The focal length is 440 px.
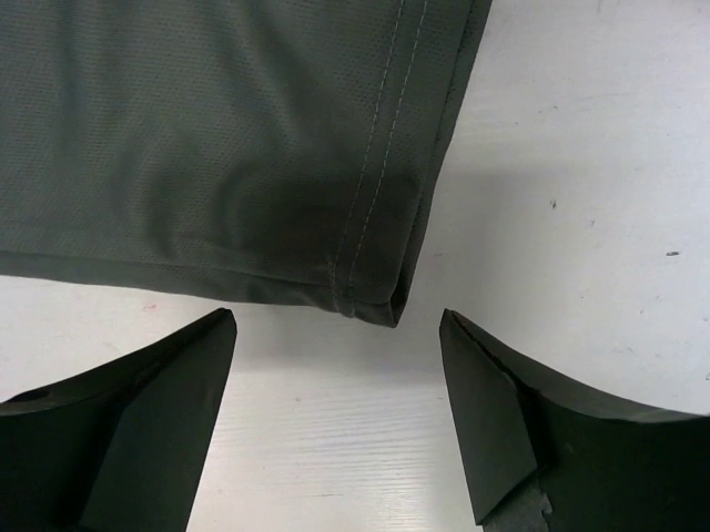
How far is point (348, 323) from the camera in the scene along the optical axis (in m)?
0.180

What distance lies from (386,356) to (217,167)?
0.338ft

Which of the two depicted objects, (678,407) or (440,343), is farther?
(678,407)

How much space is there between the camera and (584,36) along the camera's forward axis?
0.400 ft

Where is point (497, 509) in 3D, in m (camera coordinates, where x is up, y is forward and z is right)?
(-0.052, 0.094, 0.031)

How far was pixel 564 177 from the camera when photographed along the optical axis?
14.4 centimetres

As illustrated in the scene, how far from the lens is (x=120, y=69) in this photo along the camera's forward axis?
5.07 inches

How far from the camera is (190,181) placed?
5.81 inches

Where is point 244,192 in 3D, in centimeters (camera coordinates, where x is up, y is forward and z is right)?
(2.8, 14.9, -3.8)

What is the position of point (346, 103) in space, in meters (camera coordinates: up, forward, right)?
(0.052, 0.133, -0.003)

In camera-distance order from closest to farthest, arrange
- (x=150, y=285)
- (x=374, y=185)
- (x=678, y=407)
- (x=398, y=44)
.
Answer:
(x=398, y=44) → (x=374, y=185) → (x=150, y=285) → (x=678, y=407)

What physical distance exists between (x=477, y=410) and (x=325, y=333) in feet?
0.283

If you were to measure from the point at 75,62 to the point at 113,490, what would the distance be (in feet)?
0.396

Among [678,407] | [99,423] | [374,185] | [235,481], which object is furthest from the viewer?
[235,481]

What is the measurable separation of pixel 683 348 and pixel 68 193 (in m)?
0.251

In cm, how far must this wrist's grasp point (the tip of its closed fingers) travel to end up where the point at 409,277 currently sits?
3.4

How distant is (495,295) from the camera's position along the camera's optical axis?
0.559 feet

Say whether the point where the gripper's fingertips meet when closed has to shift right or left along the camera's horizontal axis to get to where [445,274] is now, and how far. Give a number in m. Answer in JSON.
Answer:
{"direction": "right", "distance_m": 0.041}

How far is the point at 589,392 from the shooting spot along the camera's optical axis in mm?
82

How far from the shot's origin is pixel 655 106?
0.132 metres

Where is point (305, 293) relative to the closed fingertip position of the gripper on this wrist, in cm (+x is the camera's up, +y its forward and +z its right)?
(0.9, 1.9, -1.3)

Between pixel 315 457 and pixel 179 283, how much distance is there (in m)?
0.121

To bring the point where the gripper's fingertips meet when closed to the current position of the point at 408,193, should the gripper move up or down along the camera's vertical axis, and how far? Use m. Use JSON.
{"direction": "up", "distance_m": 0.043}

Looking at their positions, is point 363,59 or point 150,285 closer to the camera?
point 363,59

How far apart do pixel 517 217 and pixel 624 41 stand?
59mm

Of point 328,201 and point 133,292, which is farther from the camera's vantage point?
point 133,292

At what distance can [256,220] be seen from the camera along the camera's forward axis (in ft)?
0.507
